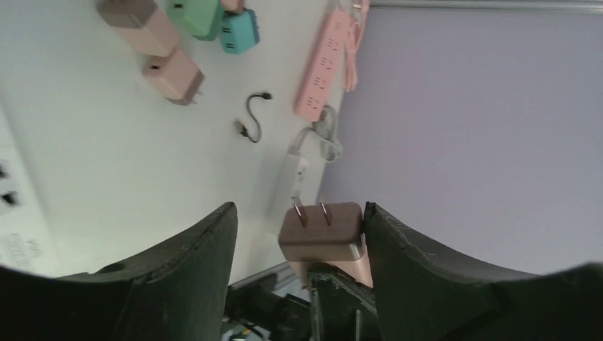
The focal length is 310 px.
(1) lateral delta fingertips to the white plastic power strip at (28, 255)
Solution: 18.6 cm left
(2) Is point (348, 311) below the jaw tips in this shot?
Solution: Yes
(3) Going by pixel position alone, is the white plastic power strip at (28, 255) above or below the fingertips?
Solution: Below
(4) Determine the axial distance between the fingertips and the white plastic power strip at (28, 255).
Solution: Approx. 0.7 cm
